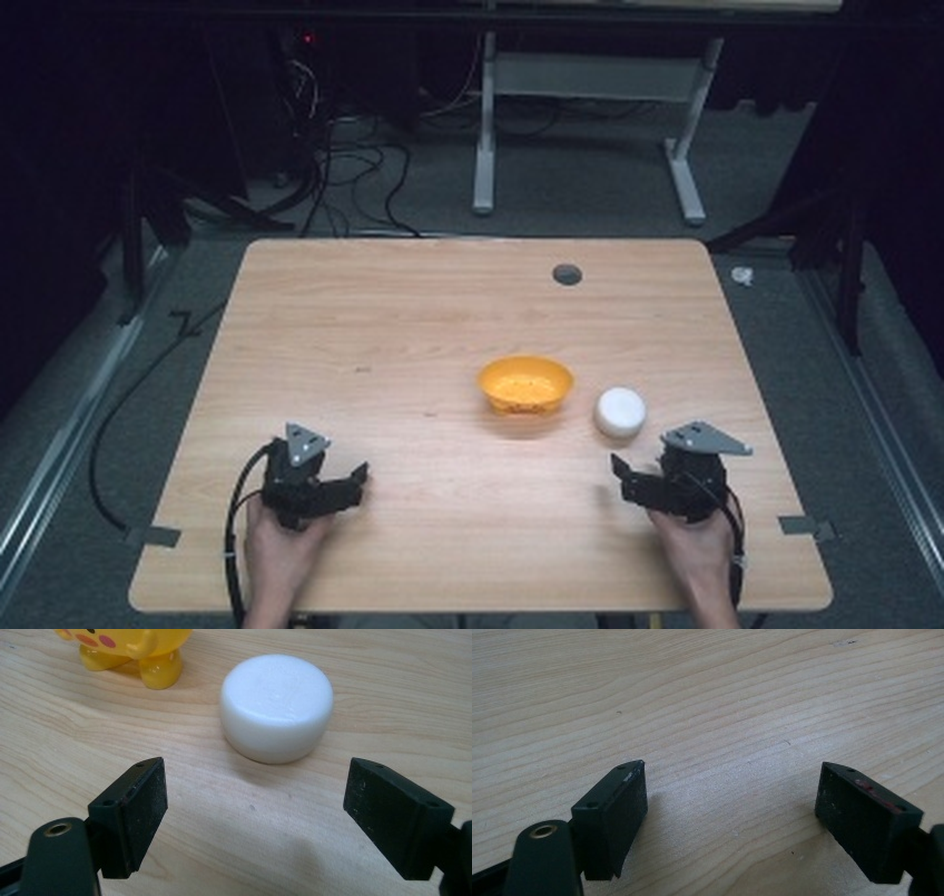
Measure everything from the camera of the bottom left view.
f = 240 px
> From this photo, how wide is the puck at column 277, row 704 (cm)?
About 5.9 cm.
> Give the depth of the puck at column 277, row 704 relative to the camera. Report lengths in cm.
About 12.6 cm.
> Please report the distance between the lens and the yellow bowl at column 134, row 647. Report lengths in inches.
About 6.0 in.
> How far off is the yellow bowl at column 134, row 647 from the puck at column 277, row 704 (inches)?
About 3.9 in.
